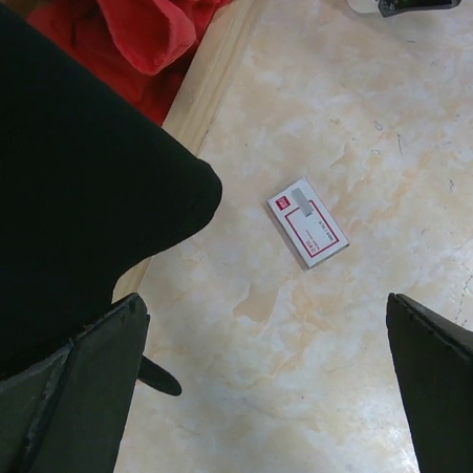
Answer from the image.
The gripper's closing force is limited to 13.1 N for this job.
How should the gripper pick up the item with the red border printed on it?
Grip it gently across its narrower sides so that it doesn't get crushed.

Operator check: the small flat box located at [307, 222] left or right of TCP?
Right

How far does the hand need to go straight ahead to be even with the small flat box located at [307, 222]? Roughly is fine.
155 mm

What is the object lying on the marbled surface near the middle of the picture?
A small white and red box

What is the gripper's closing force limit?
13.1 N

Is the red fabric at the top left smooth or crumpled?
Crumpled

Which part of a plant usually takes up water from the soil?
The roots

